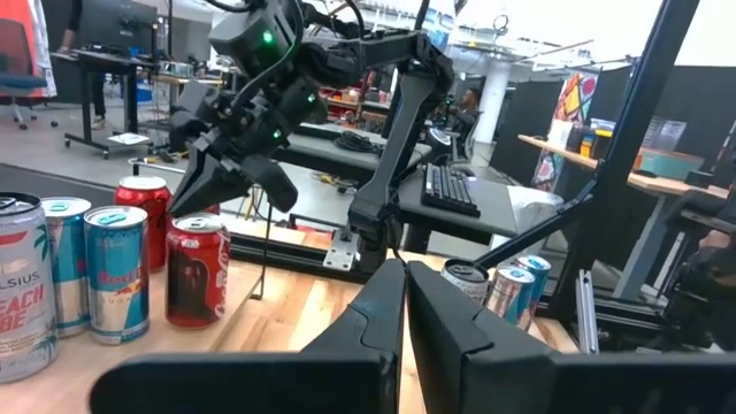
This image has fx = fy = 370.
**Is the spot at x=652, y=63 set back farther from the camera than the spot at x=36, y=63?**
no

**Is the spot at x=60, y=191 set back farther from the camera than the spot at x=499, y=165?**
no

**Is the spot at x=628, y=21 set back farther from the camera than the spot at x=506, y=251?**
yes

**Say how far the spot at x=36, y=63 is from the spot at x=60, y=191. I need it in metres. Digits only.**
2.23

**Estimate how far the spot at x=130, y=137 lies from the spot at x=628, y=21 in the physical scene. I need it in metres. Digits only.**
5.44

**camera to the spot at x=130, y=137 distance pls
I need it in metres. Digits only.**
3.64

